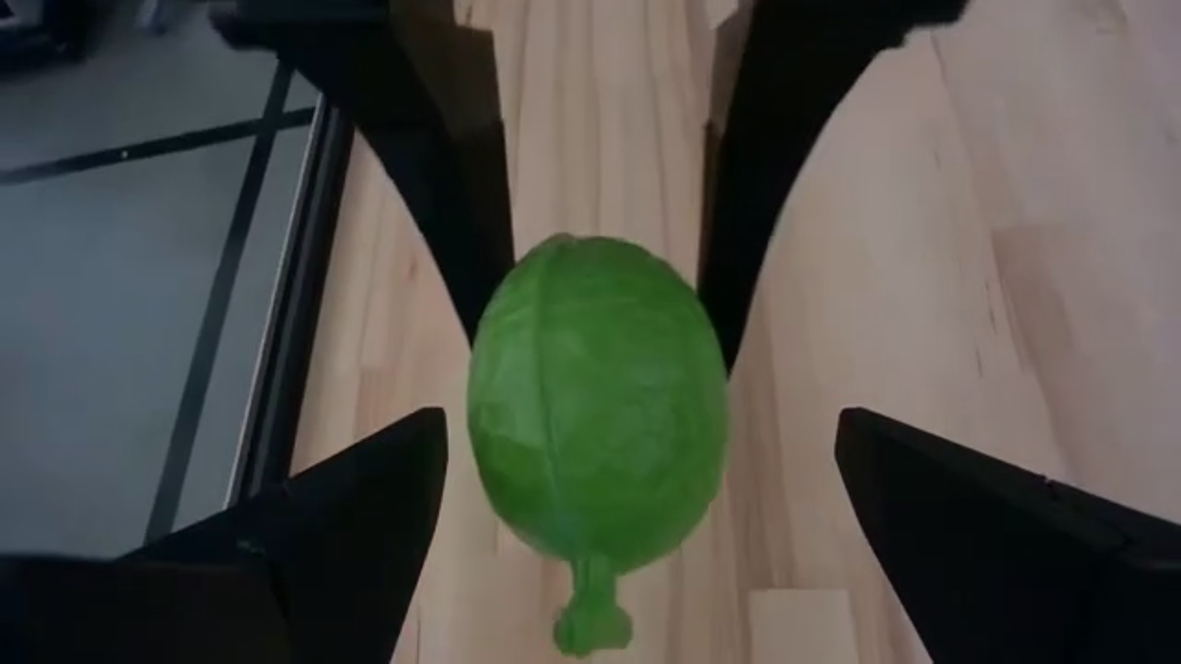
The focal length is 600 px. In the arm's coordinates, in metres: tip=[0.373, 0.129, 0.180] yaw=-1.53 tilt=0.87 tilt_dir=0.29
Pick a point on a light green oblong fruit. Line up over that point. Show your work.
Light green oblong fruit: pixel (596, 379)
Where the gripper would land: (649, 441)
Offset right in the image ≈ -0.002 m
Offset up in the image ≈ 0.002 m
Image right, in the arm's axes = (cos(yaw), sin(yaw)) = (cos(-1.53), sin(-1.53)) = (0.041, -0.999)
Image up, in the arm's axes = (-sin(yaw), cos(yaw)) = (0.999, 0.041)
Move = offset right × image right + offset up × image up = -0.002 × (0.041, -0.999) + 0.002 × (0.999, 0.041) = (0.002, 0.002) m
Target = tip + move = (0.373, 0.129) + (0.002, 0.002) = (0.375, 0.131) m
Distance to move = √(0.002² + 0.002²) = 0.003 m
Lined up before moving (within 0.02 m)? 0.003 < 0.02, so yes
